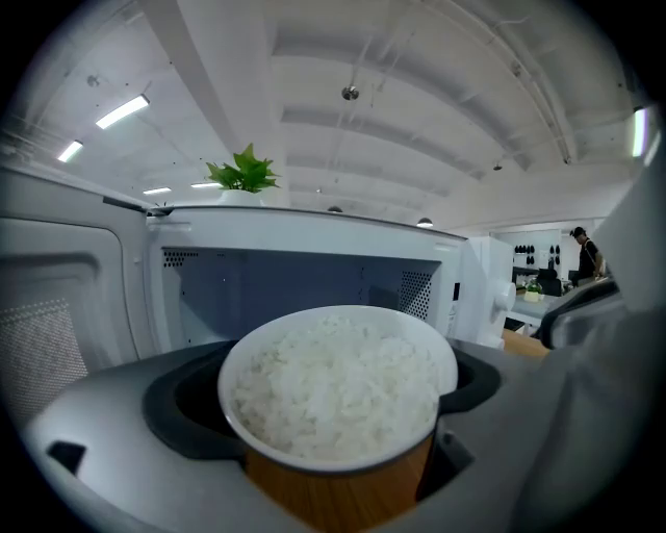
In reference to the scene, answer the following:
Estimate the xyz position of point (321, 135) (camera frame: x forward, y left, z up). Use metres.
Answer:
(2.712, 0.256, 2.757)

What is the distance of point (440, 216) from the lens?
4719 millimetres

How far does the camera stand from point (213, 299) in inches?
8.73

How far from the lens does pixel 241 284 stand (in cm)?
33.1

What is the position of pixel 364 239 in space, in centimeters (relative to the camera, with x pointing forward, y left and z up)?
(12.9, -2.6, 2.3)

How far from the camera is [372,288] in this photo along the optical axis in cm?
34.0

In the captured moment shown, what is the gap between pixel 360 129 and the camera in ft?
8.245

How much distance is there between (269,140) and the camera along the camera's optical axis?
78.78 inches

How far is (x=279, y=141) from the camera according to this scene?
2456 mm

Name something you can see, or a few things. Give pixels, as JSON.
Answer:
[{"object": "white bowl", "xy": [338, 391]}]

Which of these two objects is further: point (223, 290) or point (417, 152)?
point (417, 152)

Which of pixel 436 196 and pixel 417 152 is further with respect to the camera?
pixel 436 196

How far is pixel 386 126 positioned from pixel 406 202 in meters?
2.958

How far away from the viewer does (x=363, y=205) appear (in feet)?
17.272

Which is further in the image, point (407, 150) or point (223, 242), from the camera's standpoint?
point (407, 150)

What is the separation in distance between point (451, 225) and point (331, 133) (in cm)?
459.5

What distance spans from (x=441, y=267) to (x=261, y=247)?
0.610 ft

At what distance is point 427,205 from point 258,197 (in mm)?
6254
